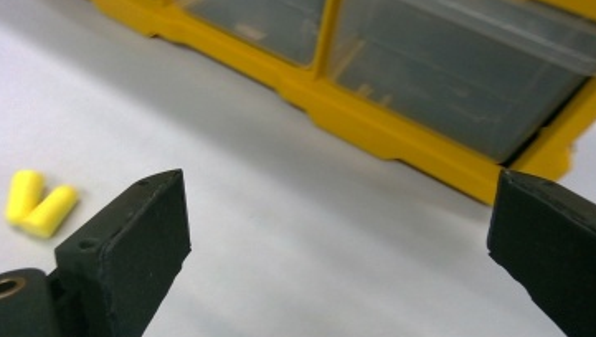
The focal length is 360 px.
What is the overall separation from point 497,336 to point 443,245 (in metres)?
0.046

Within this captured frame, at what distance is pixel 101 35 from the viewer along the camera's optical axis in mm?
257

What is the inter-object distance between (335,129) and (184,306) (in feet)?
0.415

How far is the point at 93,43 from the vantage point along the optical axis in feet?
0.818

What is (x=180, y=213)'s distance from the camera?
0.296ft

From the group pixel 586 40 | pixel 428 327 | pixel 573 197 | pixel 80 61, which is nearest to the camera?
pixel 573 197

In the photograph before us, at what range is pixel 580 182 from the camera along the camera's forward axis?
0.227 metres

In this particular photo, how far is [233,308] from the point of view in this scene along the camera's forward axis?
15.3 cm

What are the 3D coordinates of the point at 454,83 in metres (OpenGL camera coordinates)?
(0.079, 0.043, -0.177)

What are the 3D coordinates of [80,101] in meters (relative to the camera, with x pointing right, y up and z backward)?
(-0.129, 0.040, -0.214)

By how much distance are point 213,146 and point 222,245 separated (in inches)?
2.45

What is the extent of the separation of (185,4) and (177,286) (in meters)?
0.182

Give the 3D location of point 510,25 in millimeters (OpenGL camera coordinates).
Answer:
(83, 56, -136)

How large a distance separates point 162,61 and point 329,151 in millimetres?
132

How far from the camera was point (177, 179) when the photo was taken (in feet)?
0.289

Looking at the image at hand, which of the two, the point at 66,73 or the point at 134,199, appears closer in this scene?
the point at 134,199

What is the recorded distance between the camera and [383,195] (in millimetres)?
200

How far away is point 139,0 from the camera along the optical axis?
9.73 inches

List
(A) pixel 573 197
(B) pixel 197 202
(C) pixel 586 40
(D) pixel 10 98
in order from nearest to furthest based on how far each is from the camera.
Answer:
(A) pixel 573 197, (C) pixel 586 40, (B) pixel 197 202, (D) pixel 10 98

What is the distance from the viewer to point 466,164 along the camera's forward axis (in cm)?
18.9

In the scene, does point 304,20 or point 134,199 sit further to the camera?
point 304,20

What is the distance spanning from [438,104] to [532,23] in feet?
0.203

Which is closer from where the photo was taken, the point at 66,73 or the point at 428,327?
the point at 428,327
